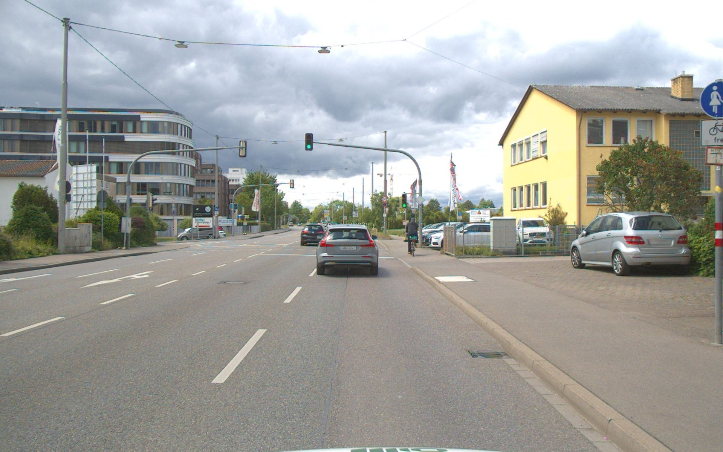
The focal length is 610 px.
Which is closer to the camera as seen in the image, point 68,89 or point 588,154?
point 68,89

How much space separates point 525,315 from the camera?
9688mm

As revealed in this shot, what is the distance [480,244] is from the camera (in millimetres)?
33465

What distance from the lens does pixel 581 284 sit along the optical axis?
14.3m

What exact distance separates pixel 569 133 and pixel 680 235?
23328 millimetres

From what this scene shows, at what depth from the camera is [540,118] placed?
42.0 metres

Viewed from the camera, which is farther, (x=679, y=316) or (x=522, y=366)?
(x=679, y=316)

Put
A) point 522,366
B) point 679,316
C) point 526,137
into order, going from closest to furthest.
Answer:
point 522,366 < point 679,316 < point 526,137

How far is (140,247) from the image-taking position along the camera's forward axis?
3864 cm

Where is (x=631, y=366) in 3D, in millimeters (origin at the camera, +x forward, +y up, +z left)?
(6256, -1378, -2786)

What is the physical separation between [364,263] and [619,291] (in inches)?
270

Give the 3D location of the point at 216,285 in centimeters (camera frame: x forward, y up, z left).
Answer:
(1541, -144, 368)

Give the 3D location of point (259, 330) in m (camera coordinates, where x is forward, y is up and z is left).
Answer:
(9.08, -1.48, 1.52)

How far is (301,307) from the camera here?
11.6m

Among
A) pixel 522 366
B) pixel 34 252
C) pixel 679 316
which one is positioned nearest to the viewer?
pixel 522 366

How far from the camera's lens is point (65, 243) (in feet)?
91.8

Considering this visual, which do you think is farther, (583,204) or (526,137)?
(526,137)

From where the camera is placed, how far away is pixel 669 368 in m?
6.14

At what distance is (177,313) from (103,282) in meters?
7.16

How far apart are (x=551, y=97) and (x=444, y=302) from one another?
30.6m

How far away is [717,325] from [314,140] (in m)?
29.5

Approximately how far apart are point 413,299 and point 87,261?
18.5 m

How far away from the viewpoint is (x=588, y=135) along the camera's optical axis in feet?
116
